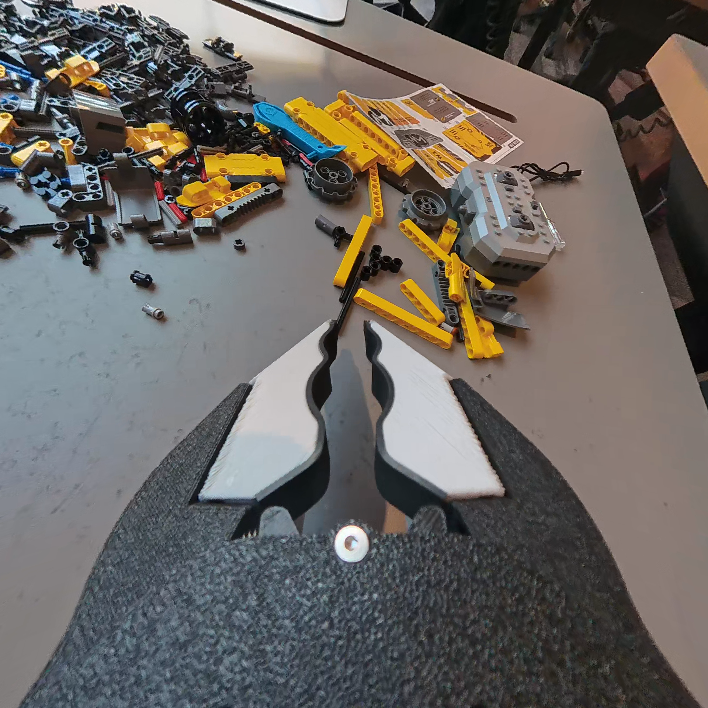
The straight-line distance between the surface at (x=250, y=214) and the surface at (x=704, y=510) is 35.9 centimeters.
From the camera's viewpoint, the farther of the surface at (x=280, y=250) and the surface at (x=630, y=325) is the surface at (x=630, y=325).
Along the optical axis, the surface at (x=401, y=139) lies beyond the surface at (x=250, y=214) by 5.3 centimeters.
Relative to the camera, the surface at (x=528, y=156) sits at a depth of 33.8 centimeters.
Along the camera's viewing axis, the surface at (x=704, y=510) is 18.9 centimeters out.
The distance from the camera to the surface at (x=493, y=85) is 39.9 centimeters.
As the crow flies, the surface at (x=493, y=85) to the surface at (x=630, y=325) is 37.1 centimeters.
